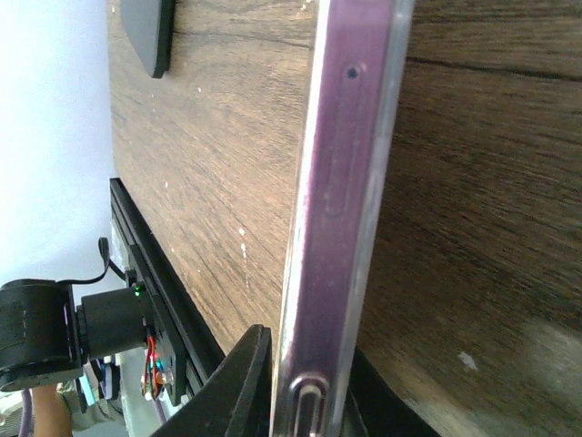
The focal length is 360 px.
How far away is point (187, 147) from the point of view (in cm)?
24.1

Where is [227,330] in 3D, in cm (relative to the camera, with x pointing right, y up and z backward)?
(-3.7, -6.8, -21.5)

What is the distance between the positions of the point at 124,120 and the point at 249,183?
326 mm

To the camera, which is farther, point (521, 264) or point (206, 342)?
point (206, 342)

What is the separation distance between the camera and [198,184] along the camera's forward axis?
229 millimetres

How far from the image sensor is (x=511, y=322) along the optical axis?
76 mm

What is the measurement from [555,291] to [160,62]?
26.0 centimetres

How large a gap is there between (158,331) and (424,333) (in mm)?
298

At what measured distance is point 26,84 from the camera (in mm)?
484

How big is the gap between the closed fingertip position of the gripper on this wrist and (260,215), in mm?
80

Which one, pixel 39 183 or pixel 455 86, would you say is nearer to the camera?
pixel 455 86

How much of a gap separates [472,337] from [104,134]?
1.986ft

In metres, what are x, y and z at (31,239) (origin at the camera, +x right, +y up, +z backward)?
(-0.417, -0.035, -0.568)

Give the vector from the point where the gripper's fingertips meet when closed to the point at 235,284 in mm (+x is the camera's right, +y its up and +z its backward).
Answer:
(-32, -2, -103)

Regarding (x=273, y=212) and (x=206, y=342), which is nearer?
(x=273, y=212)

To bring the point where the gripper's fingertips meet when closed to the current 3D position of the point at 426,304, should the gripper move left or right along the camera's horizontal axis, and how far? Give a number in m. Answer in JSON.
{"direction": "right", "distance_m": 0.035}

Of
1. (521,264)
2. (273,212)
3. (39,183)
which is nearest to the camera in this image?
(521,264)

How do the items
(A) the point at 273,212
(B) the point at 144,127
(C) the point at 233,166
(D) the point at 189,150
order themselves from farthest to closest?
1. (B) the point at 144,127
2. (D) the point at 189,150
3. (C) the point at 233,166
4. (A) the point at 273,212

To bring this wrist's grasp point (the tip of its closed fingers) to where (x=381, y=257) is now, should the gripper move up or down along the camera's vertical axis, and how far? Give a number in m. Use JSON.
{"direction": "up", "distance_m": 0.023}

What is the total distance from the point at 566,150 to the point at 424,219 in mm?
34

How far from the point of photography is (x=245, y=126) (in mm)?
167

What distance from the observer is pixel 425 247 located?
0.092m

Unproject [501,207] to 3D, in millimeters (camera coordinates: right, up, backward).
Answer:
(45, 2, -75)

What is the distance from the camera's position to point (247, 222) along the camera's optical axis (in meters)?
0.177

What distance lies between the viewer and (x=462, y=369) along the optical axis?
0.086m

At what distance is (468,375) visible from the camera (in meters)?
0.085

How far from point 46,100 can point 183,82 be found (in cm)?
39.4
